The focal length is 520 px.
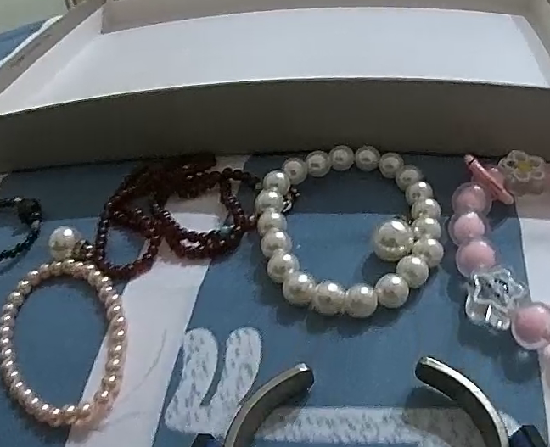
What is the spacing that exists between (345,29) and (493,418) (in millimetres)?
259

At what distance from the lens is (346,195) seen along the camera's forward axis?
18.7cm

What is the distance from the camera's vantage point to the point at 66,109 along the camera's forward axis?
210mm

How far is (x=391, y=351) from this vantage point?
0.137 m

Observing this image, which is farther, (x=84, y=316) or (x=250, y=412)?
(x=84, y=316)

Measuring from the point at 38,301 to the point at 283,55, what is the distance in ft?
0.609

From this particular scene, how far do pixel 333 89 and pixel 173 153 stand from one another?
7.5cm

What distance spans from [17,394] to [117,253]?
0.063m

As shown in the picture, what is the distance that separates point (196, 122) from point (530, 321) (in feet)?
0.468

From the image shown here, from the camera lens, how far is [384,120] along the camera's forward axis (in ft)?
0.616

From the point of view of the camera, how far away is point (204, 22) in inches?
13.89

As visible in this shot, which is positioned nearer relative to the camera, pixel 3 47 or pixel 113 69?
pixel 113 69

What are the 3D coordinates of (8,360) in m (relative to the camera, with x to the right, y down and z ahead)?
(-0.090, 0.040, 0.153)

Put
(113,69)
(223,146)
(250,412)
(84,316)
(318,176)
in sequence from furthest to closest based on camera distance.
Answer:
(113,69) > (223,146) > (318,176) > (84,316) > (250,412)

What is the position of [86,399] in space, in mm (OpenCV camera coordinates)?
(-57, 49, 142)

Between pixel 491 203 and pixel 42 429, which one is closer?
pixel 42 429

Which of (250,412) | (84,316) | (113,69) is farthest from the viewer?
(113,69)

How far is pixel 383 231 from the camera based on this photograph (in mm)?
159

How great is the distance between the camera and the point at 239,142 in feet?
0.682

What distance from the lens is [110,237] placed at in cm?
19.2

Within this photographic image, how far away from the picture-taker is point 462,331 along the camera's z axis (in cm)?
13.8

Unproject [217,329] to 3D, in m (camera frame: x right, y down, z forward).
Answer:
(-0.017, 0.031, 0.152)

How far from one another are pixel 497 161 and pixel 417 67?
90mm
